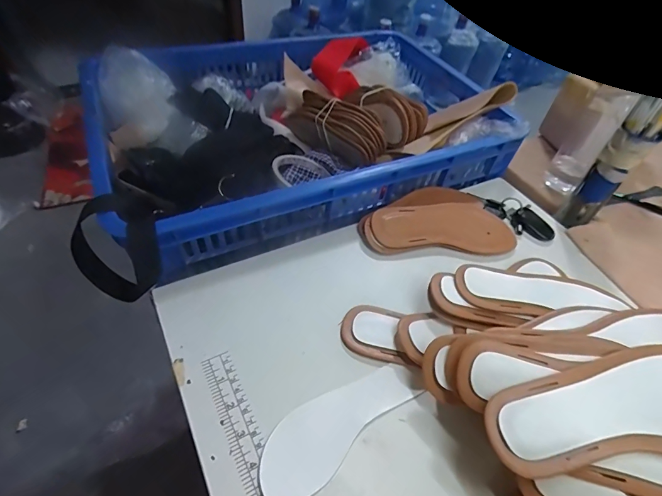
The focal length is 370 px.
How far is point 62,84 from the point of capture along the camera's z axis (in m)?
1.426

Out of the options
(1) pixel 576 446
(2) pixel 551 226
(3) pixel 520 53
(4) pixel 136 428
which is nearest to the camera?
(1) pixel 576 446

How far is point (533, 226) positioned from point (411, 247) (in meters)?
0.191

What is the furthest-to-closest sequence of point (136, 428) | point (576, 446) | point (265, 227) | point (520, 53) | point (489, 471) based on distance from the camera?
point (520, 53) → point (136, 428) → point (265, 227) → point (489, 471) → point (576, 446)

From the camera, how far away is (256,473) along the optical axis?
28.9 cm

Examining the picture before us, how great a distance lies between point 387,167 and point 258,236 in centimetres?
18.8

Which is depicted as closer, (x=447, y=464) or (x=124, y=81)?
(x=447, y=464)

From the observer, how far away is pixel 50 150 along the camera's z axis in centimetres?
160.9

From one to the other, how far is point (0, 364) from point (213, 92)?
3.340ft

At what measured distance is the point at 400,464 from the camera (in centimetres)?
30.6

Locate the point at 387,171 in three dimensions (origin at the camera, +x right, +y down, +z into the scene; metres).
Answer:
(0.073, -0.099, 0.481)

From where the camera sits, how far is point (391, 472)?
0.989 ft

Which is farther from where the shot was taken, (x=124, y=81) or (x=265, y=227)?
(x=124, y=81)

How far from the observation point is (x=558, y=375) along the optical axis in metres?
0.280

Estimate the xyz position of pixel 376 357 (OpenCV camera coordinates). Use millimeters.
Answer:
(45, 107, 361)

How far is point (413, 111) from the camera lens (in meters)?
0.539

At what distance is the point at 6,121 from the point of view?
1.457 m

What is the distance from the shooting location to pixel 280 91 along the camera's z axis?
650 mm

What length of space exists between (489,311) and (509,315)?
0.064ft

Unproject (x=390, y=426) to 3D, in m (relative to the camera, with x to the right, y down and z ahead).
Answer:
(0.052, 0.156, 0.324)

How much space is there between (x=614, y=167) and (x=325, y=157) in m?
0.361

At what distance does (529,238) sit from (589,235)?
0.089 metres
